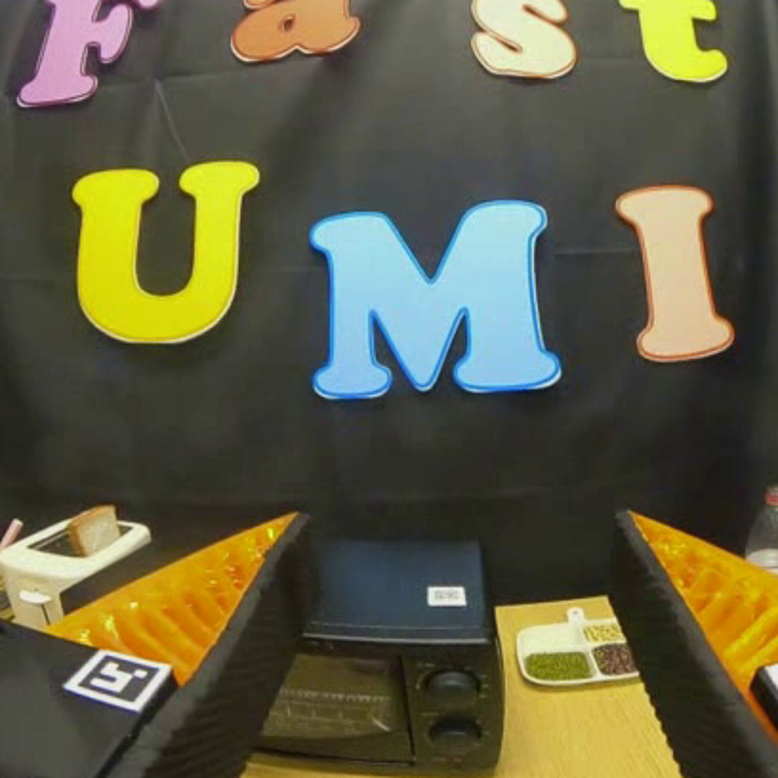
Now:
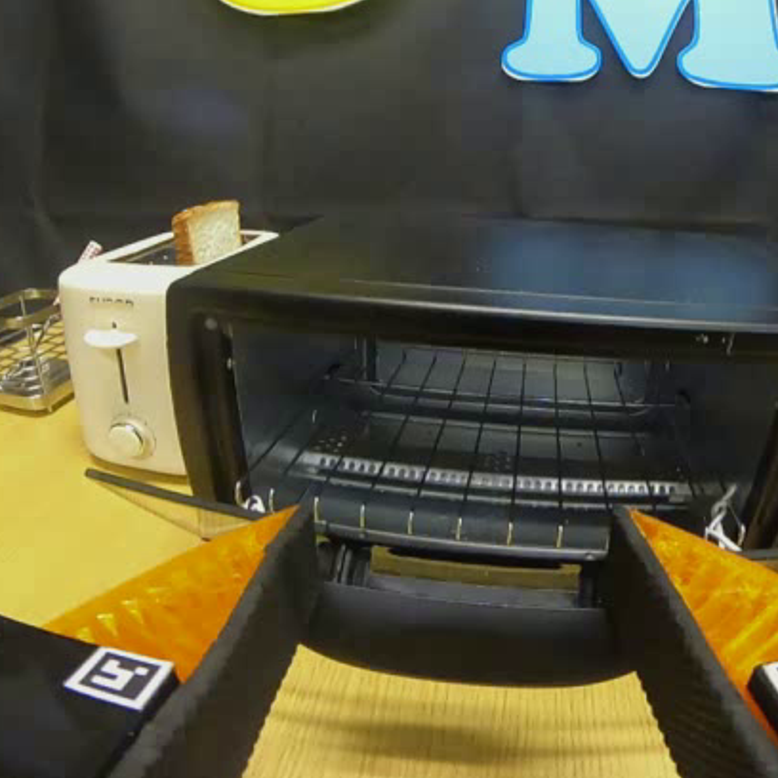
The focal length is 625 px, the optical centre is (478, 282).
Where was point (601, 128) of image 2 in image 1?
[397, 432]
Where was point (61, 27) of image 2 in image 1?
out of view
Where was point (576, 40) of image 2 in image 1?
[371, 362]
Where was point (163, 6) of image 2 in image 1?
[50, 322]
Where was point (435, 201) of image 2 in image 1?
[268, 493]
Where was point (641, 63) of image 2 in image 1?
[424, 379]
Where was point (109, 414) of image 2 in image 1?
hidden
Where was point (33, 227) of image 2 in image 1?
out of view
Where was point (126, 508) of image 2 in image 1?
hidden
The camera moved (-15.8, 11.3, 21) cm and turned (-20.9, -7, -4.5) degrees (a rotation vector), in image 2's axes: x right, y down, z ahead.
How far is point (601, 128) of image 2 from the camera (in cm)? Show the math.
Same point in image 1: (397, 432)
Lens distortion: too large to triangulate
Depth ≈ 67.9 cm
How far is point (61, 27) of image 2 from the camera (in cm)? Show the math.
Same point in image 1: out of view, so can't triangulate
Depth ≈ 62.3 cm
